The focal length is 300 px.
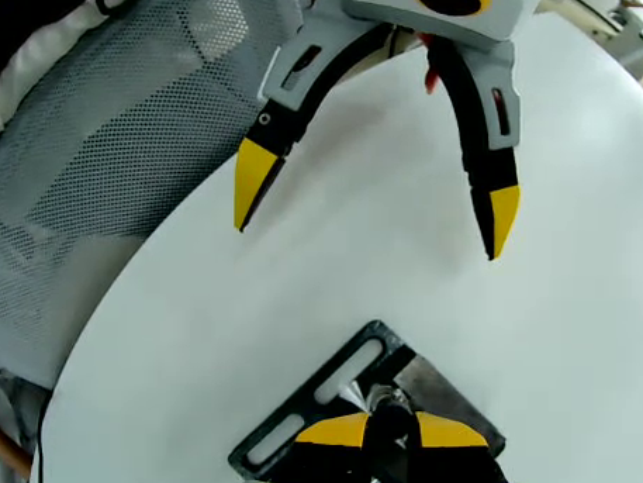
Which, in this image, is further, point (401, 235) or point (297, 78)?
point (401, 235)

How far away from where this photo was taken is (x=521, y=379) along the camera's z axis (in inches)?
6.52

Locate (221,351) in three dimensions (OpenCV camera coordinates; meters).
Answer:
(-0.074, 0.075, 0.196)

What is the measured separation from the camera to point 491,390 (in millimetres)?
167

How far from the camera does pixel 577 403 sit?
0.149 meters

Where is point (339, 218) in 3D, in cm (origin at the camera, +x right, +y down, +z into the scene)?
(1.3, -1.6, 21.6)

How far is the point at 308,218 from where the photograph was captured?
0.218 metres

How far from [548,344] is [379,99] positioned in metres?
0.255

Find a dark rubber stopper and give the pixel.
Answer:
(391, 420)

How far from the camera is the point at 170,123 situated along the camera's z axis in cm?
23.3

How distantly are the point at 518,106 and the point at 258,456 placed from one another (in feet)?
0.913

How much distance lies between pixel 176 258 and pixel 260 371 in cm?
11.0

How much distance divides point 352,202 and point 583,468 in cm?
31.7

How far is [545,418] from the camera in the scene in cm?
15.2

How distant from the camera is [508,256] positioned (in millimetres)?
195

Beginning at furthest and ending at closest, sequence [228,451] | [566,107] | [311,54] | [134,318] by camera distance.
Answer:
[566,107] > [134,318] > [228,451] > [311,54]

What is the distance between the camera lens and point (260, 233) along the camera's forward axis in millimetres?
218
